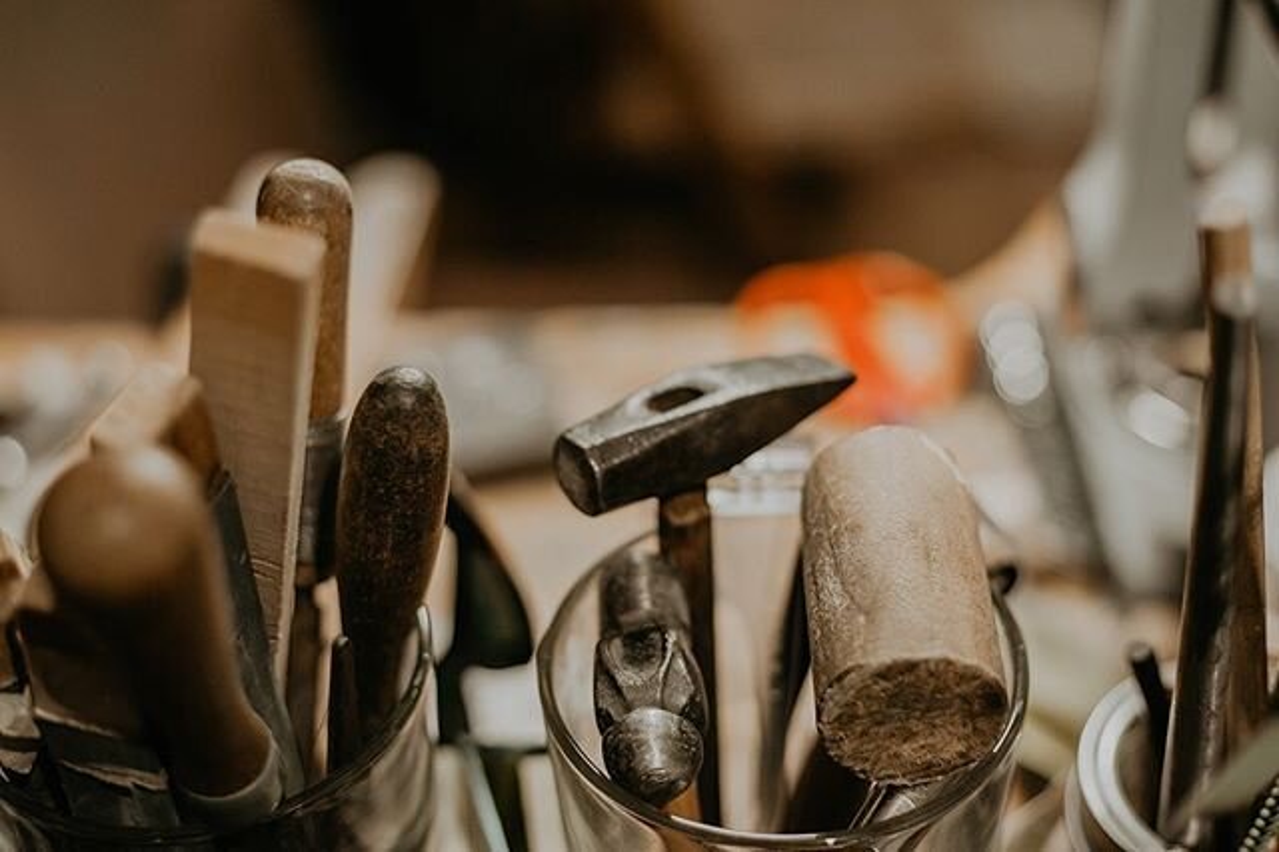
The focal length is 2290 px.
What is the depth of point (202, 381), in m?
0.534
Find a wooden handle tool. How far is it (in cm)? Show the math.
Location: (1220, 545)
Edge pixels: (1202, 845), (1238, 215)
Span in the image = sqrt((1238 - 1202)^2 + (845 - 215)^2) = 631 px
Actual span ≈ 15.5 cm
Depth = focal length * actual span / span in the image = 2290 * 15.5 / 631 = 56.3 cm
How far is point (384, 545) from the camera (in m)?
0.569
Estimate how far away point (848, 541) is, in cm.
56.7
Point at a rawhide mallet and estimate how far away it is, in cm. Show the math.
Location: (900, 611)
Edge pixels: (876, 431), (920, 779)
Span in the image = sqrt((920 - 876)^2 + (779 - 431)^2) = 351 px
Actual span ≈ 8.4 cm
Depth = focal length * actual span / span in the image = 2290 * 8.4 / 351 = 54.8 cm
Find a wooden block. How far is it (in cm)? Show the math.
Location: (258, 383)
Edge pixels: (246, 223), (282, 675)
Span in the image = sqrt((282 - 246)^2 + (675 - 223)^2) = 453 px
Actual span ≈ 10.4 cm
Depth = focal length * actual span / span in the image = 2290 * 10.4 / 453 = 52.6 cm
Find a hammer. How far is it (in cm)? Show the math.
Location: (682, 467)
Edge pixels: (706, 819), (710, 367)
Span in the image = sqrt((710 - 706)^2 + (819 - 367)^2) = 452 px
Actual span ≈ 12.2 cm
Depth = focal length * actual span / span in the image = 2290 * 12.2 / 452 = 61.8 cm
